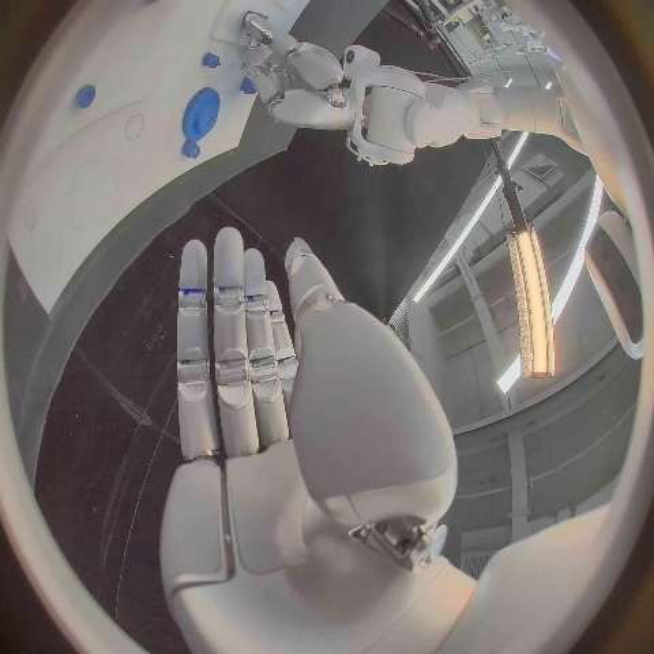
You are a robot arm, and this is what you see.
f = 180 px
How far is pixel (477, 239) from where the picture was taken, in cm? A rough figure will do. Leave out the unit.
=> 226
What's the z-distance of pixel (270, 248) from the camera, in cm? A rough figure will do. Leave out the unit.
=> 101
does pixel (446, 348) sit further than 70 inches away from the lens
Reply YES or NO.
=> YES
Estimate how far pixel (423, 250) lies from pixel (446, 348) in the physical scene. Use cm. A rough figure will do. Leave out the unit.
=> 190
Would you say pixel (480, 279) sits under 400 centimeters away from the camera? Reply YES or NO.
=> YES
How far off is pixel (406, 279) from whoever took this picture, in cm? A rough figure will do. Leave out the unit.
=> 132
